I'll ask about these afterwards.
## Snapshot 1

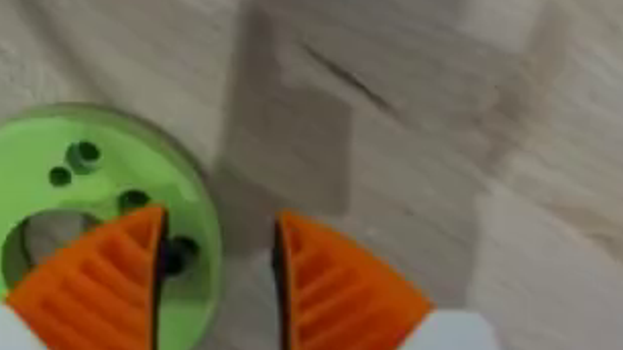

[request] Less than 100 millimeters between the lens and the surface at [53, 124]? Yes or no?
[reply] no
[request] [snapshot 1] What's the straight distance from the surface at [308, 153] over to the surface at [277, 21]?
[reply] roughly 40 millimeters
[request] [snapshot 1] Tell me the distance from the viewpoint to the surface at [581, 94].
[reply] roughly 223 millimeters
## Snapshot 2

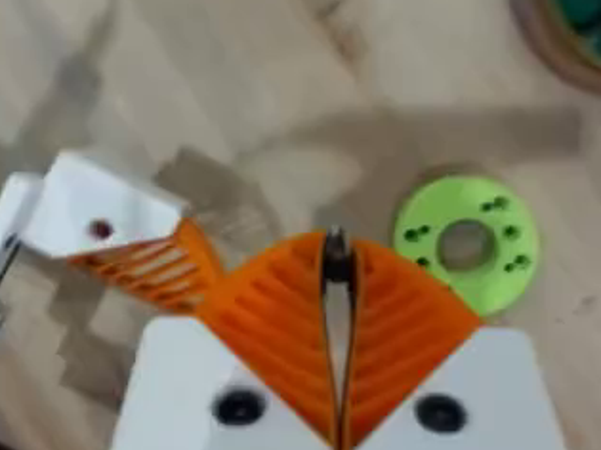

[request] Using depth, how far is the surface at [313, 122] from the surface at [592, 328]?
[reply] roughly 221 millimeters
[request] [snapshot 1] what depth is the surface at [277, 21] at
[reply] roughly 211 millimeters
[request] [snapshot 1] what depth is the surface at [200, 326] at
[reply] roughly 228 millimeters
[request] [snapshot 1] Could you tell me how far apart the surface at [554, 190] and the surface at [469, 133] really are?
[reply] roughly 31 millimeters
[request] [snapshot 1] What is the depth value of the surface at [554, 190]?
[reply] roughly 231 millimeters
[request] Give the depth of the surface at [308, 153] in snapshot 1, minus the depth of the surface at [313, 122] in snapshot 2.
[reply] -213 millimeters
